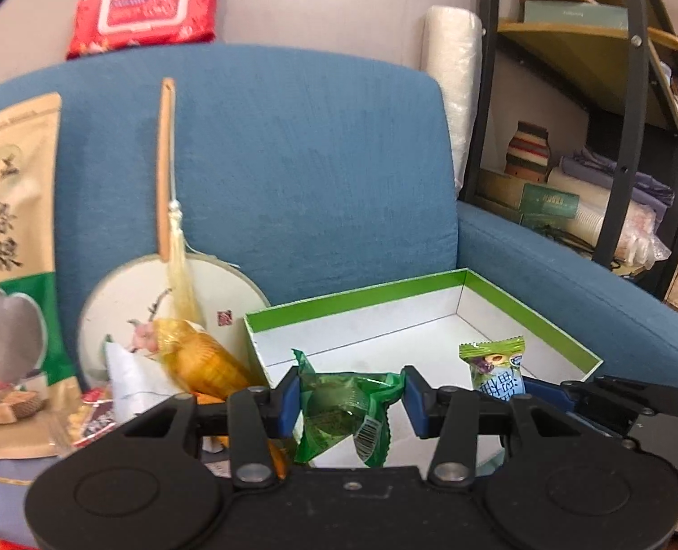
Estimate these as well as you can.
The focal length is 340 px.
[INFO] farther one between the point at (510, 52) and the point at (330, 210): The point at (510, 52).
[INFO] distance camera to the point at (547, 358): 30.0 centimetres.
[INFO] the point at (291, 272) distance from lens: 31.9 centimetres.
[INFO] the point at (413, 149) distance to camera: 36.7 centimetres.
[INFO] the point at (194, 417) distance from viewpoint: 8.3 centimetres.
